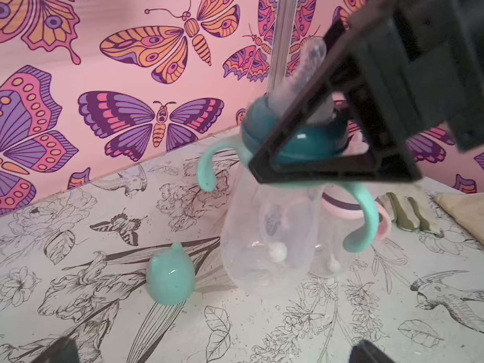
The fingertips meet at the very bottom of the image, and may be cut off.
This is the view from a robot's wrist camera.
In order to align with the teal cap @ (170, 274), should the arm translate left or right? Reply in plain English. In this image, the teal cap @ (170, 274) sits on the gripper's left.
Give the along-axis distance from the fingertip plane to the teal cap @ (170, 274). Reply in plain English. Looking down the gripper's axis, the fingertips are behind the teal cap @ (170, 274) by 21.0 centimetres.
